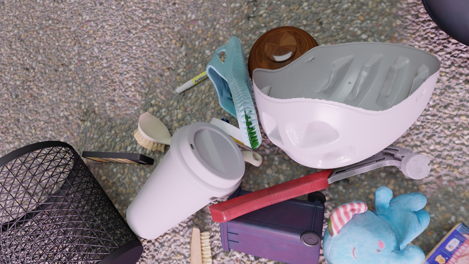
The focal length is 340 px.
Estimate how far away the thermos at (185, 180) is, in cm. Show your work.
Edge pixels: (125, 215), (239, 148)
Physical size across the line of sight ~ 22.4 cm
Size in the image = sqrt((239 - 125)**2 + (215 - 148)**2) = 132 px
Depth = focal length * physical size / size in the image = 340 * 22.4 / 132 = 57.7 cm
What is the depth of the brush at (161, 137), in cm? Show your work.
Edge pixels: (134, 136), (260, 155)
Physical size across the line of sight ~ 24.1 cm
Size in the image = sqrt((260 - 134)**2 + (155 - 136)**2) = 127 px
Depth = focal length * physical size / size in the image = 340 * 24.1 / 127 = 64.5 cm
